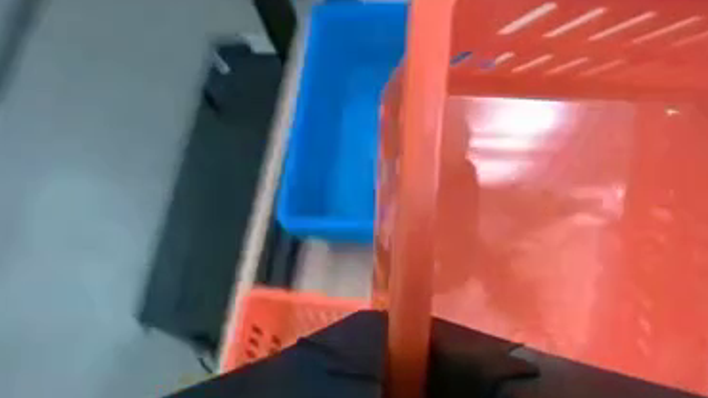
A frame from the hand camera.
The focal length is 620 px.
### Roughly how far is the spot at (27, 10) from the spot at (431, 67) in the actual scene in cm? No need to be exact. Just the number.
197

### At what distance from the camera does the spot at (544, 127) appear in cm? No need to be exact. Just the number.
19

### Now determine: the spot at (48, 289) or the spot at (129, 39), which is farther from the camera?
spot at (129, 39)

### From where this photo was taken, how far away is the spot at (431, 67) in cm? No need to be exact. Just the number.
9

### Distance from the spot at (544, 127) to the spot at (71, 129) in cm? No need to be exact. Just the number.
154

